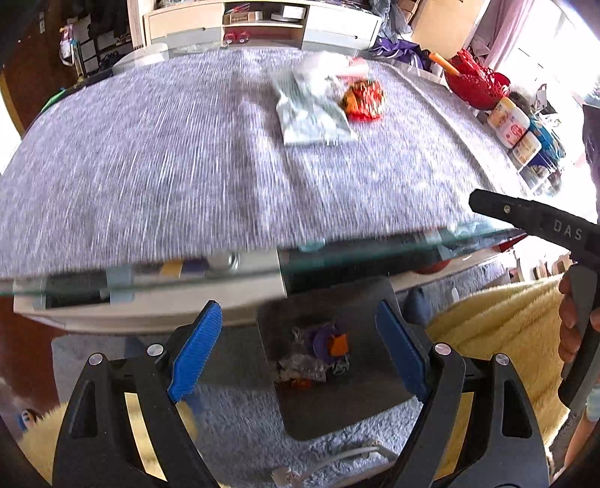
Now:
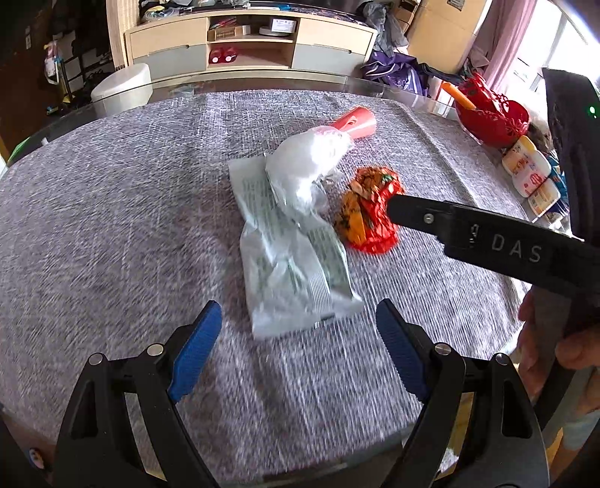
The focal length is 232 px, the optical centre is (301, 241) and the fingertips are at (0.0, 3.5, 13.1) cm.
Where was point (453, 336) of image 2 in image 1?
[435, 185]
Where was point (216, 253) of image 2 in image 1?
[260, 111]
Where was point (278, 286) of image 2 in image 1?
[302, 120]
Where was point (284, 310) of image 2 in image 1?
[306, 133]
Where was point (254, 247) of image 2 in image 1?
[286, 106]
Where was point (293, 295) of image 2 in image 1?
[311, 125]
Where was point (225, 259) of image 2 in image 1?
[266, 114]
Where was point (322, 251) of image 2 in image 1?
[330, 112]
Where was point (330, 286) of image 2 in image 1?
[335, 126]
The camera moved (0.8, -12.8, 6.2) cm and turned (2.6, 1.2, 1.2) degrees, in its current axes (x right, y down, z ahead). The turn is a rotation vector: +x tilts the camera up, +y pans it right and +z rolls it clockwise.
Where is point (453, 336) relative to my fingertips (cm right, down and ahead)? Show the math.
Match in image 1: (435, 185)
Lens distortion: too large to triangulate
Estimated depth ≈ 14.5 cm
Right of the camera ≈ 12.2 cm
Down from the camera ≈ 7.6 cm
Offset = (right, down, depth) - fingertips = (12.2, 7.6, 14.5) - (0.0, 3.5, 13.1) = (12.2, 4.1, 1.4) cm
If I closed now, would that point be between the fingertips? no
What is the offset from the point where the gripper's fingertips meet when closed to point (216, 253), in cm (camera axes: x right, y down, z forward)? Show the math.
Match in image 1: (260, 111)
Lens distortion: too large to triangulate
Estimated depth ≈ 14.8 cm
Right of the camera ≈ -5.7 cm
Down from the camera ≈ 0.8 cm
Offset = (right, down, depth) - fingertips = (-5.7, 0.8, 14.8) - (0.0, 3.5, 13.1) = (-5.7, -2.7, 1.7) cm
If I closed now, would that point be between the fingertips? no
